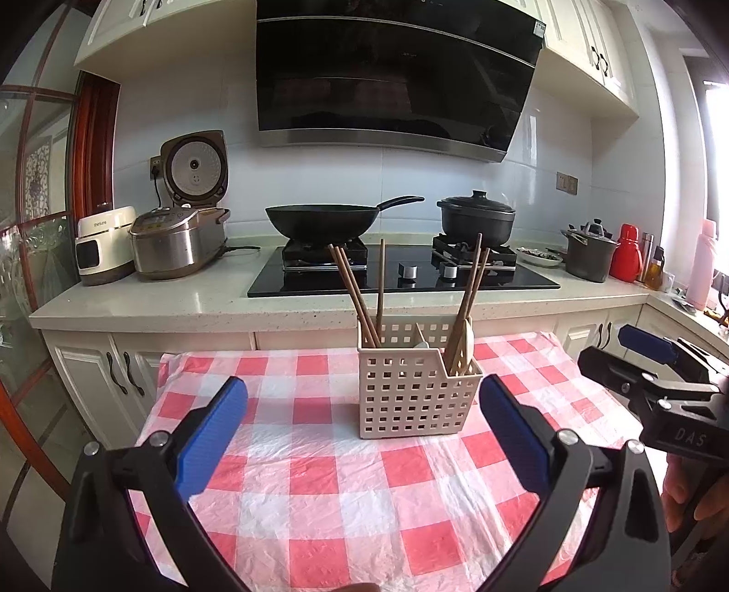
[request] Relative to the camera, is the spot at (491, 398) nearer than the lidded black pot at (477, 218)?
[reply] Yep.
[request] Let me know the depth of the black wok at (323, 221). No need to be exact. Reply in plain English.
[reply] The black wok at (323, 221) sits about 639 mm away.
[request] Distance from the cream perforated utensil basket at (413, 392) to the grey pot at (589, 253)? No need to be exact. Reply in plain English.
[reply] It comes to 865 mm.
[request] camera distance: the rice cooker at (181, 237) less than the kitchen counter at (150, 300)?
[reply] Nope.
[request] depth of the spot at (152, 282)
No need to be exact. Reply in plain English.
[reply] I'd estimate 624 mm.
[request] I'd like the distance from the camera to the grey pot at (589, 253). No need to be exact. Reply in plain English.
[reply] Looks like 731 mm.
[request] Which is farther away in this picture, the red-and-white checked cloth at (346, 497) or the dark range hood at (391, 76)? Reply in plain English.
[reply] It's the dark range hood.
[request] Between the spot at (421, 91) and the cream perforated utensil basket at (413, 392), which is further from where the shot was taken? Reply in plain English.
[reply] The spot at (421, 91).
